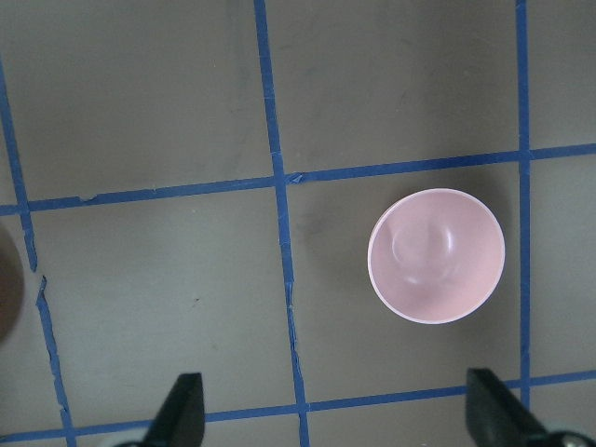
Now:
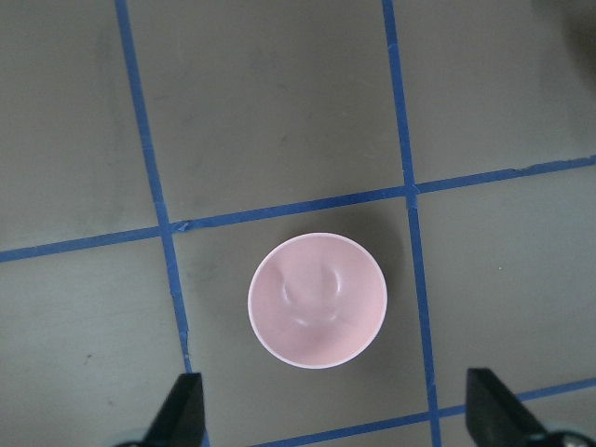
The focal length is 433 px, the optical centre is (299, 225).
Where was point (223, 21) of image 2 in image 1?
out of view
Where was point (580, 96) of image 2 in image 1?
out of view
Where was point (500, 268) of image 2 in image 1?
out of view
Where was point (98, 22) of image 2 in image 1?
out of view
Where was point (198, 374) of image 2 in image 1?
on the gripper
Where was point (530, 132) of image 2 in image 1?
out of view
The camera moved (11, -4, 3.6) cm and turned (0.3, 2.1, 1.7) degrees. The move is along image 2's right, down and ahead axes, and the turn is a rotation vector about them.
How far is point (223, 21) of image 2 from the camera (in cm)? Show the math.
Same point in image 1: out of view, so can't triangulate
Estimated depth ≈ 35.1 cm
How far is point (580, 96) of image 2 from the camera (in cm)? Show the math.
Same point in image 1: out of view, so can't triangulate
Estimated depth ≈ 38.6 cm
